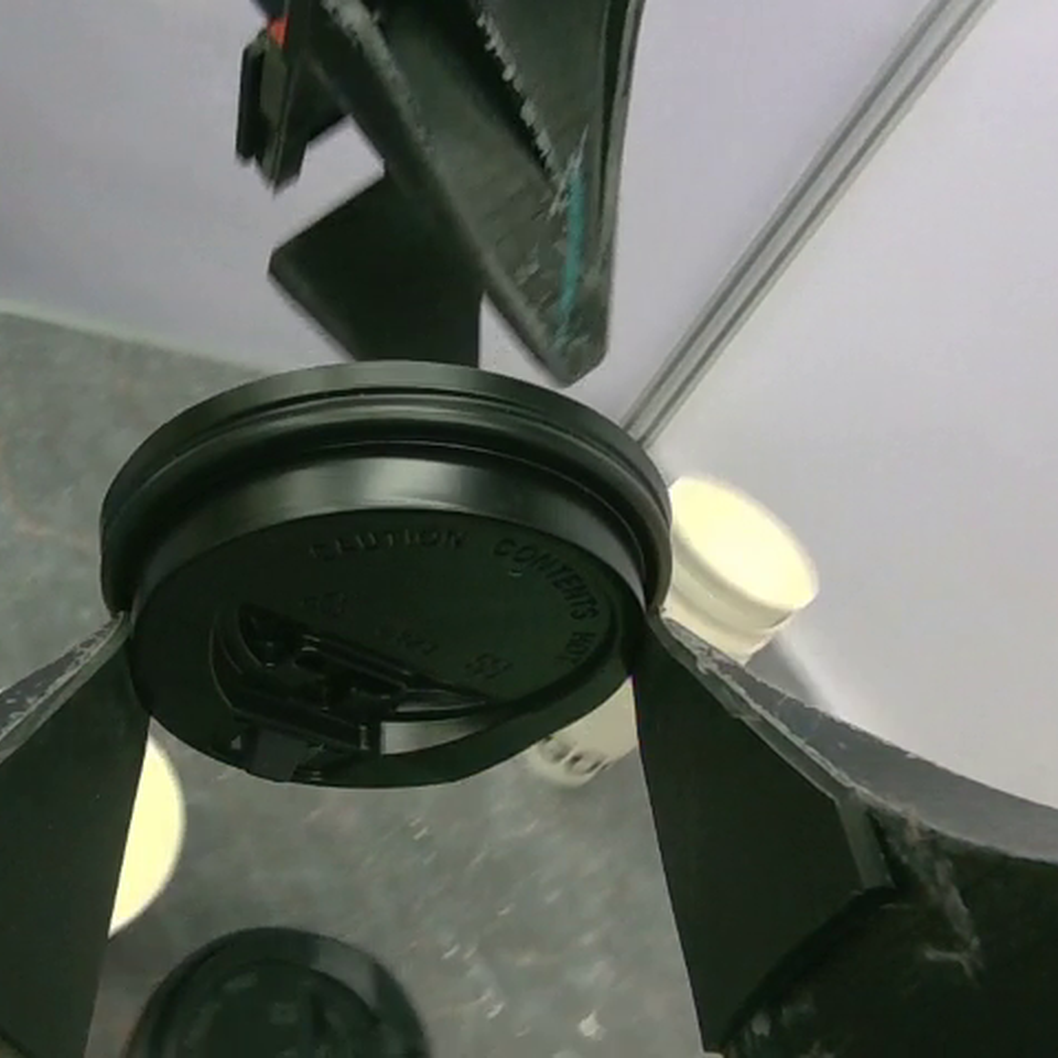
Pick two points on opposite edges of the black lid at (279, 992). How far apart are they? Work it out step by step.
True span ≈ 7.2 cm
Edges: (155, 992), (404, 992)
Span in pixels = 404 − 155 = 249 px
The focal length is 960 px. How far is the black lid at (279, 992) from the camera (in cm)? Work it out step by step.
Distance from the camera = focal length × true span / span in pixels = 960 × 7.2 / 249 = 27.8 cm
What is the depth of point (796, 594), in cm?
46.4
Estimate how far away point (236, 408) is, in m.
0.123
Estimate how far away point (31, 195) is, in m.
0.680
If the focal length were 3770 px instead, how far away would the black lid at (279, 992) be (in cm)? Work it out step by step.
Distance from the camera = focal length × true span / span in pixels = 3770 × 7.2 / 249 = 109.0 cm
